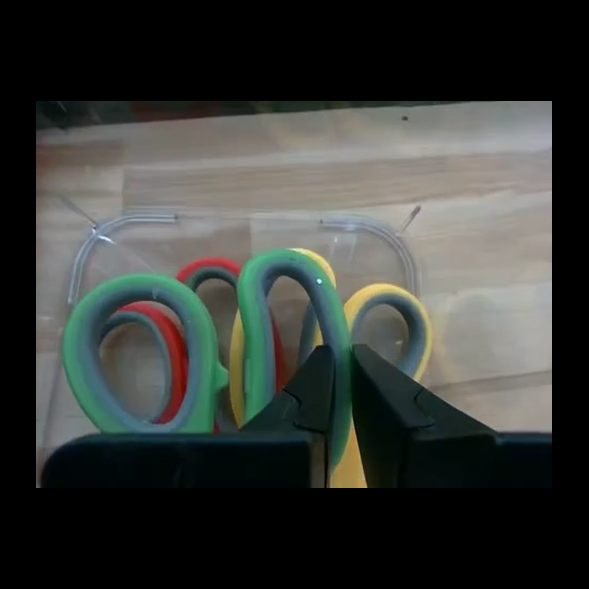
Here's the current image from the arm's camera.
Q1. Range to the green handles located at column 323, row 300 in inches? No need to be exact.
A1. 4

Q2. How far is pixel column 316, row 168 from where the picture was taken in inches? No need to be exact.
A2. 6

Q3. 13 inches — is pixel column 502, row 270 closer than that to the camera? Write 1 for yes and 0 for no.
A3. 1

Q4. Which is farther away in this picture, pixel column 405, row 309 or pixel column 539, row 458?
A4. pixel column 405, row 309

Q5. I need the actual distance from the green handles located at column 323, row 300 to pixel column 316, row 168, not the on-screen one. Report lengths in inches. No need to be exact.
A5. 3

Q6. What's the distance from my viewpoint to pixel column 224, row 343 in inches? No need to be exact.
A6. 5

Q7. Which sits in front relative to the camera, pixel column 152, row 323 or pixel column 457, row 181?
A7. pixel column 152, row 323

